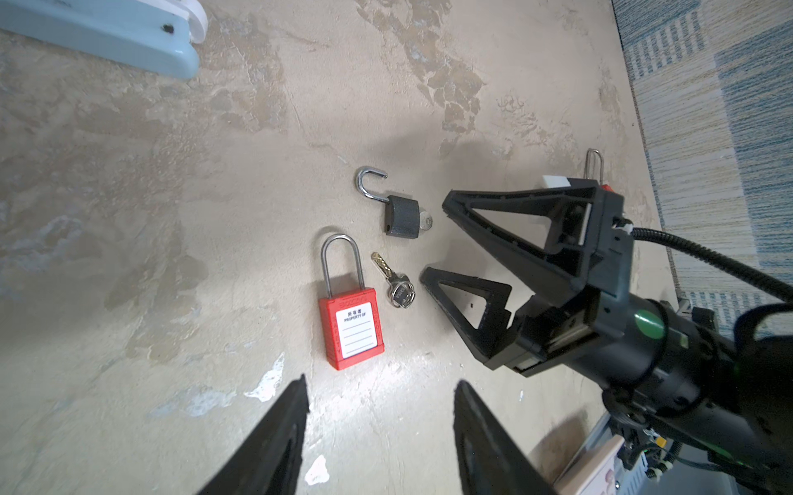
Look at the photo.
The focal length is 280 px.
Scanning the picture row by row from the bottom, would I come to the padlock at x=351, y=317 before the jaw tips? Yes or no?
No.

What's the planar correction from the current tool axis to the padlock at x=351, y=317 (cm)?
Shift 1.9 centimetres left and 4.5 centimetres down.

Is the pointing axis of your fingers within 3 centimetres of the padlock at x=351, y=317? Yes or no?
no

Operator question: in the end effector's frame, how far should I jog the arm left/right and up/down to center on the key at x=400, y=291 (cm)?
It's 1.9 centimetres right and 5.6 centimetres down in the gripper's frame.

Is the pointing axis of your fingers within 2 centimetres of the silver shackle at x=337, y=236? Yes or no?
no

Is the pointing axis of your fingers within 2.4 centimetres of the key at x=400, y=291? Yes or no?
no

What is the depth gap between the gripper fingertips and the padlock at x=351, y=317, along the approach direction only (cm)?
Approx. 9.0 centimetres.

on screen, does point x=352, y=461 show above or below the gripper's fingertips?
Point x=352, y=461 appears below the gripper's fingertips in the image.

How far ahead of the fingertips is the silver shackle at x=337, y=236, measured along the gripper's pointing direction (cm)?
Approximately 13.1 centimetres.

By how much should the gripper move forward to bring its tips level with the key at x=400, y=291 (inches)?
Around 5.2 inches to go.

